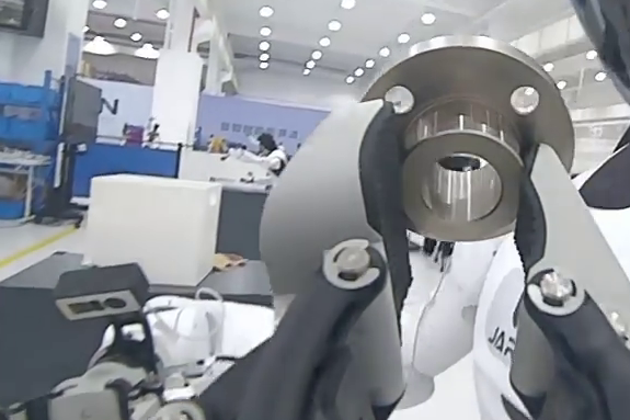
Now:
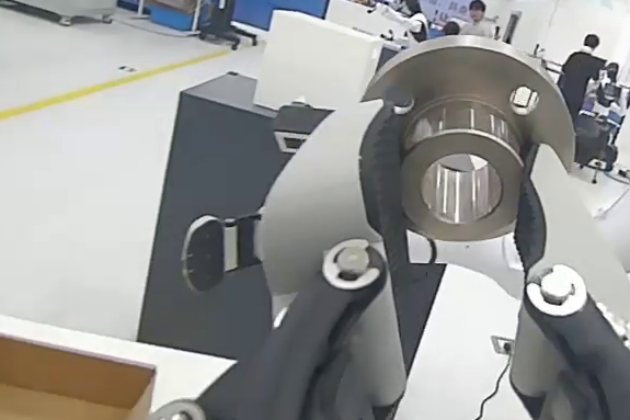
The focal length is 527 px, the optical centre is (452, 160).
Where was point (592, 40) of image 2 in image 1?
hidden
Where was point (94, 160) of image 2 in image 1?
out of view
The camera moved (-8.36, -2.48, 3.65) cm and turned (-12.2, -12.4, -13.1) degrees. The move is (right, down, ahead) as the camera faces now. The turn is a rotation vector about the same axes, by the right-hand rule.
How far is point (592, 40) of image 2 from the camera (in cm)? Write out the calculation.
Same point in image 1: hidden, so can't triangulate
Estimated depth ≈ 704.7 cm
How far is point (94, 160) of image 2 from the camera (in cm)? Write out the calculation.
Same point in image 1: out of view, so can't triangulate
Estimated depth ≈ 272.7 cm
